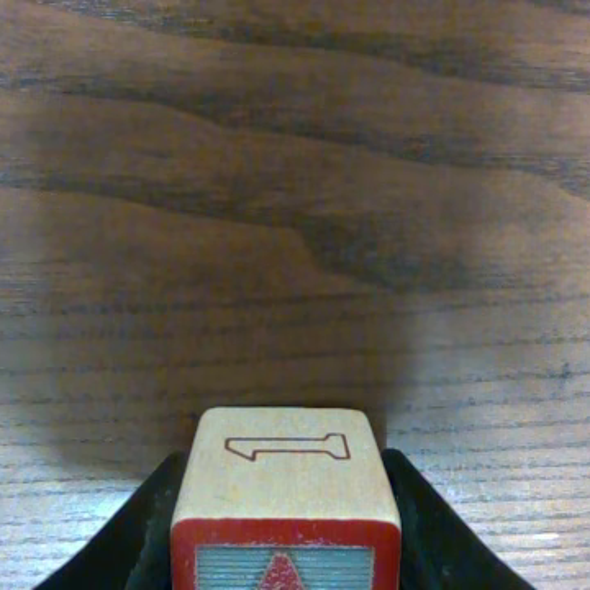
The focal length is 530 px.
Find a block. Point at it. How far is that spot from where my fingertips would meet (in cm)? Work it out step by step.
Where the fingertips would meet: pixel (270, 484), depth ≈ 9.5 cm
Block: pixel (284, 525), depth ≈ 6.6 cm
Forward = object depth - fingertip depth = 6.6 - 9.5 = -2.9 cm
Right of the fingertips ≈ 0.2 cm
Down from the fingertips ≈ -0.5 cm
Distance = √(forward² + right² + down²) = √((-2.9)² + 0.2² + (-0.5)²) = 2.9 cm
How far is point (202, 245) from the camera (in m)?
0.086
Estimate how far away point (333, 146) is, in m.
0.083
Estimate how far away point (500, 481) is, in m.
0.102
